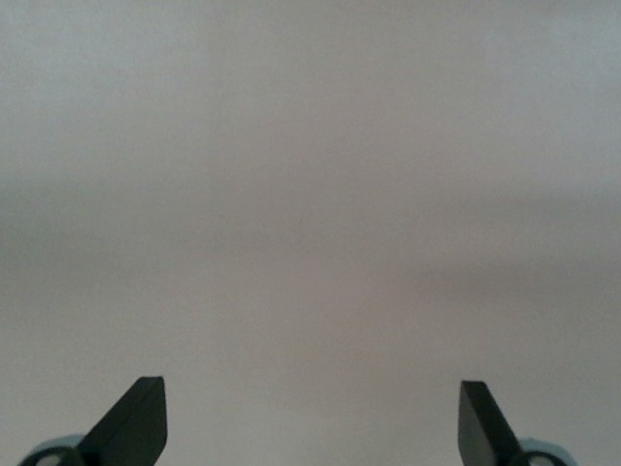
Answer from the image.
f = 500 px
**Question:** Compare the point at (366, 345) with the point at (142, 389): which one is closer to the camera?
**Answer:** It's the point at (142, 389).

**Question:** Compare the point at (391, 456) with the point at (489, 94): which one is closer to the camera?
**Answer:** It's the point at (489, 94).

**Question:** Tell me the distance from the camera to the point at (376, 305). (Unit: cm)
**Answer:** Close to 58.4cm.

